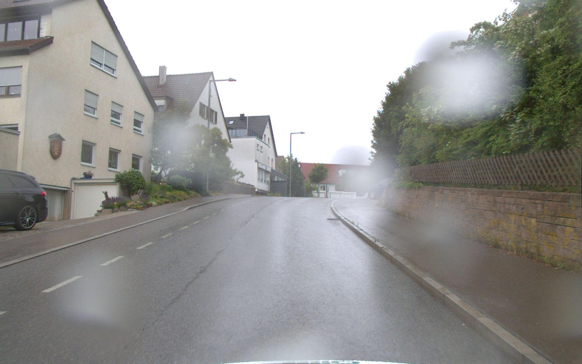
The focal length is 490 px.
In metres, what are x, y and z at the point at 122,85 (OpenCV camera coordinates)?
(-10.53, -5.45, 29.82)

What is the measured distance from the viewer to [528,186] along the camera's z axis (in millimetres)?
10007

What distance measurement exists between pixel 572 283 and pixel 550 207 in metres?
1.98

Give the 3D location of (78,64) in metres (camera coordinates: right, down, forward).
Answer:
(-11.52, -5.79, 25.91)

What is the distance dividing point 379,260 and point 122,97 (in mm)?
24333

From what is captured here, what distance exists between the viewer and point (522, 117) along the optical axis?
11165mm

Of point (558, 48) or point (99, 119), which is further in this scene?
point (99, 119)

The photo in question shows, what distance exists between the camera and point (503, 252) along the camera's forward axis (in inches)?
381

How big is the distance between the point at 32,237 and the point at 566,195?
37.4 ft

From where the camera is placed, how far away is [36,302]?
6.00m

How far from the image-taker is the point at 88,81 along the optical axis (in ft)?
87.5

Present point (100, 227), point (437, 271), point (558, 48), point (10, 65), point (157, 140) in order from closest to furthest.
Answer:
point (437, 271) → point (558, 48) → point (100, 227) → point (10, 65) → point (157, 140)

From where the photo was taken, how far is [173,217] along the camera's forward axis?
18396 millimetres

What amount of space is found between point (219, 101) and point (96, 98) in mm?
22684

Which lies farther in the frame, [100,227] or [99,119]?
[99,119]

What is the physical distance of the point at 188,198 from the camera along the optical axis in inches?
1136

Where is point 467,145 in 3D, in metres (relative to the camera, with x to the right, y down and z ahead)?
(5.33, -0.98, 15.16)

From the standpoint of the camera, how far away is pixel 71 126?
25.3 meters

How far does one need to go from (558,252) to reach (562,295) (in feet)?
7.49

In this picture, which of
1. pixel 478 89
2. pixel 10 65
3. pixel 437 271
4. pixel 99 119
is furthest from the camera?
pixel 99 119

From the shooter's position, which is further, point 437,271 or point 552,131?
point 552,131

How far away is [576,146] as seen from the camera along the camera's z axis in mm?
9401

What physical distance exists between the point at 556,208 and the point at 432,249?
263 centimetres
